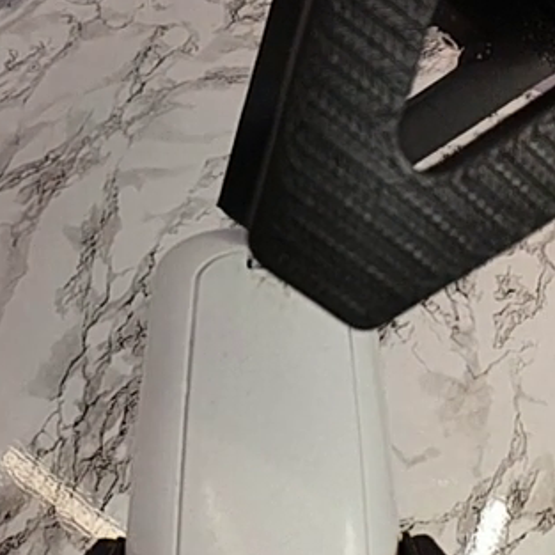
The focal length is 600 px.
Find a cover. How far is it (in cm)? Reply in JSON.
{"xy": [256, 431], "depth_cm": 8.8}
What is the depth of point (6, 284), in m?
0.385
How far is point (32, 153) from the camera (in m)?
0.457
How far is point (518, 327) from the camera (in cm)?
40.8
